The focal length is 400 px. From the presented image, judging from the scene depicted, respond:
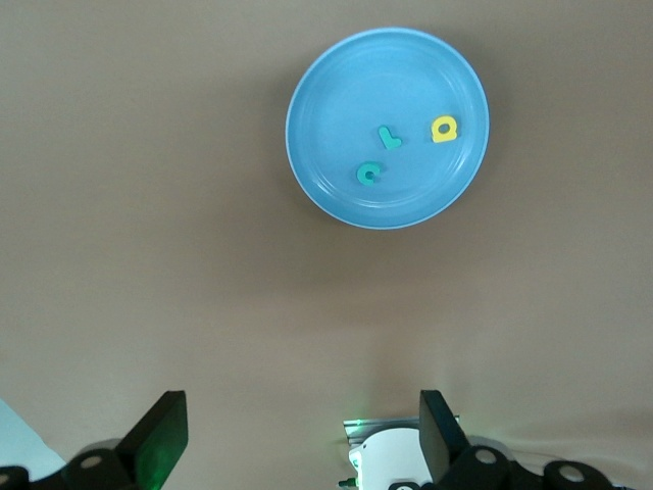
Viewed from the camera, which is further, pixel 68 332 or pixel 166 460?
pixel 68 332

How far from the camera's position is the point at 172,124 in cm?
41.0

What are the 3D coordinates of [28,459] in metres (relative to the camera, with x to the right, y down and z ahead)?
(-0.586, 0.408, 0.764)

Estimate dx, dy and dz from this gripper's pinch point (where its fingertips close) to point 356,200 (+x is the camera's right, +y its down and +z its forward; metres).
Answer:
(0.040, -0.116, 0.269)

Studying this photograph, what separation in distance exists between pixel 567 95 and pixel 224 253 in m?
0.410

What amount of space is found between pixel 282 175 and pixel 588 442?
68.4cm

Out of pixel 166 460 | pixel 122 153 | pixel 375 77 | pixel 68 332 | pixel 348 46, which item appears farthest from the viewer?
pixel 68 332

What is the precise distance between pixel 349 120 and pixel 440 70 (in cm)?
9.5

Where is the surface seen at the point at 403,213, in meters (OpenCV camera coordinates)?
(0.081, -0.039, 0.433)

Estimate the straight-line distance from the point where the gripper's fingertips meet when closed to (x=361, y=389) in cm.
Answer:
48.6

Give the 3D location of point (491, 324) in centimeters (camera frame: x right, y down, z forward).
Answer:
(22.1, 10.2, 53.8)

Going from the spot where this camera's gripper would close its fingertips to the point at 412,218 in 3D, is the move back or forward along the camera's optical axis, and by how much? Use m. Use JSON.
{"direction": "forward", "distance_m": 0.268}

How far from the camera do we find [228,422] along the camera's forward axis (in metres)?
0.680

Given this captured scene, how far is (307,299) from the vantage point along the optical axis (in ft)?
1.733

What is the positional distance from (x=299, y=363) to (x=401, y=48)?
1.448 ft

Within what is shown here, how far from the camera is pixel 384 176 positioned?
42.2 centimetres

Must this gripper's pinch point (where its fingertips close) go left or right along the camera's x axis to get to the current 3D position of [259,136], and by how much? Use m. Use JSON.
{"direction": "left", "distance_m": 0.063}

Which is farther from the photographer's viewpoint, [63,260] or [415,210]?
[63,260]

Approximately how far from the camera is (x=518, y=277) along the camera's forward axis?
1.623 ft

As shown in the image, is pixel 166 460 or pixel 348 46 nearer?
pixel 166 460

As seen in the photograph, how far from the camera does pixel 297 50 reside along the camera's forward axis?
36.9 cm

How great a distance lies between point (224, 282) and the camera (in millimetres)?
518

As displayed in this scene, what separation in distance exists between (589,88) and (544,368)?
0.392m

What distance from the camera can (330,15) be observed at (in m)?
0.352

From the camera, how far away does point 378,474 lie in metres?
0.627

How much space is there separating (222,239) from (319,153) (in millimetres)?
166

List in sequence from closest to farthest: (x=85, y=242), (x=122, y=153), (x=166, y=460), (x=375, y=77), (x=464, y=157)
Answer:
(x=166, y=460), (x=375, y=77), (x=464, y=157), (x=122, y=153), (x=85, y=242)
